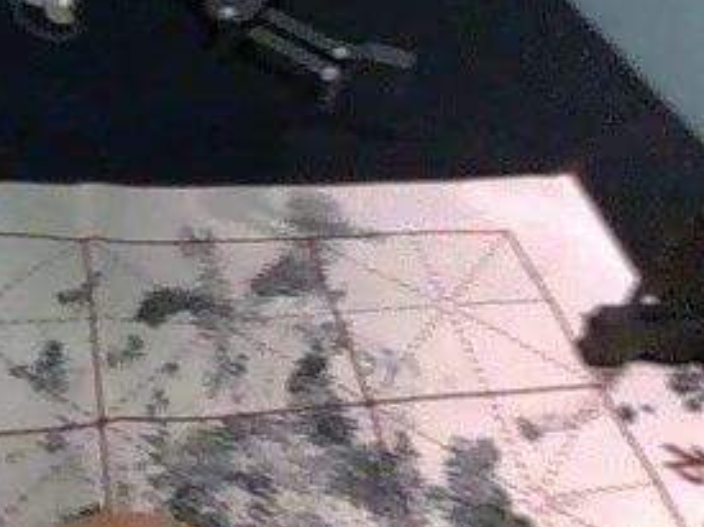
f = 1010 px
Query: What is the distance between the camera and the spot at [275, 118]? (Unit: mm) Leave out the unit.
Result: 525
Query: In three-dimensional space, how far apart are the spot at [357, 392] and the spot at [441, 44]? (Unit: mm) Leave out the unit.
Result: 305
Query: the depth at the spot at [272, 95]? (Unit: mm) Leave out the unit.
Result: 540
